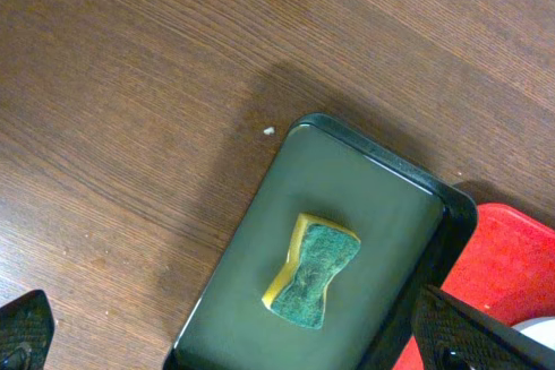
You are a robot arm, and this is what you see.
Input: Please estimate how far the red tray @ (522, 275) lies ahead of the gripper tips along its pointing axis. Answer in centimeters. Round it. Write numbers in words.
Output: Twenty-two centimetres
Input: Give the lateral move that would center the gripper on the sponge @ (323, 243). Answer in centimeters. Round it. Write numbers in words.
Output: Eight centimetres right
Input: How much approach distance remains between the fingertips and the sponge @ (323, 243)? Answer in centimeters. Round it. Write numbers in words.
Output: Nineteen centimetres
